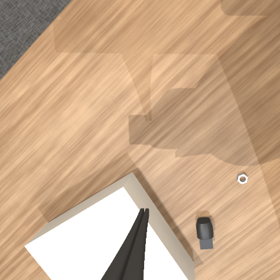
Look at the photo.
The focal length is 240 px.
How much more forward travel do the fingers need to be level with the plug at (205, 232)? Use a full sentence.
In the pointing direction, the distance still to close between the jaws and the plug at (205, 232) is 7.8 cm.
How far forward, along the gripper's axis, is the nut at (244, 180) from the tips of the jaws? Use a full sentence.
To be level with the nut at (244, 180), the gripper must still advance 9.0 cm.
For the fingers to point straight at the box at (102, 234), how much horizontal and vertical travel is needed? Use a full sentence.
To point right at the box at (102, 234), I need to shift 4.7 cm left and 5.1 cm down.
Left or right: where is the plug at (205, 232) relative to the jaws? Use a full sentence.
To bring the tool in line with the plug at (205, 232), nudge it right.
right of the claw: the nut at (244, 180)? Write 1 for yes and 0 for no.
1
